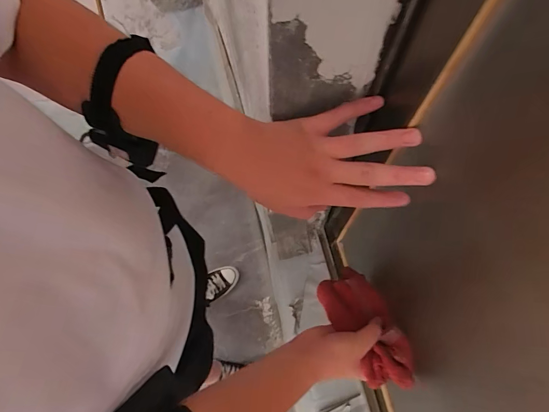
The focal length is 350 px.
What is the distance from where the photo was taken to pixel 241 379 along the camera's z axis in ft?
1.408

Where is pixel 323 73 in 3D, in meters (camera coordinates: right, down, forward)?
(0.046, -0.124, 0.326)

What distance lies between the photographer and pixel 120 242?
0.331 meters

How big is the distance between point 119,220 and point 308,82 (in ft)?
0.734

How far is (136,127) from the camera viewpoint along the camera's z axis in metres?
0.346

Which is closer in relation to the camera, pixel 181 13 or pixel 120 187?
pixel 120 187

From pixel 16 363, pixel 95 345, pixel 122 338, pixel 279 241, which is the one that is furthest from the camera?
pixel 279 241

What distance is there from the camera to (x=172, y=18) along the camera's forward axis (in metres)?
1.358

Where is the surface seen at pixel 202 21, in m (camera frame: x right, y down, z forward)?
(-0.285, -0.743, 1.413)

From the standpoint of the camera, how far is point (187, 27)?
1.398m

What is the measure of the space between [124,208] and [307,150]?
195mm

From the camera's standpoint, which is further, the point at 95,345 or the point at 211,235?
the point at 211,235

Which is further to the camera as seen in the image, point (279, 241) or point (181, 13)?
point (181, 13)

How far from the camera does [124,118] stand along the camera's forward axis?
0.340m

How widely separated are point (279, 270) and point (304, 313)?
78.1 cm

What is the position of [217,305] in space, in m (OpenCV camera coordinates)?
(-0.247, 0.441, 1.547)

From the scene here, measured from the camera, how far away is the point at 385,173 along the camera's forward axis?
1.074 feet

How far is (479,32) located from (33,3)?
36.9cm

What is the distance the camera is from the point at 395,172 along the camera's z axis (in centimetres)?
32.3

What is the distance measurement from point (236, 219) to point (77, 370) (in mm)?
1390

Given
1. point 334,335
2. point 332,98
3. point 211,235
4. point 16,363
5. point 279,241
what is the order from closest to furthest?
point 16,363 → point 332,98 → point 334,335 → point 279,241 → point 211,235

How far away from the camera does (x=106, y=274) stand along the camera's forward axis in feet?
1.001

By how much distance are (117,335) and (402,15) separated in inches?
14.05
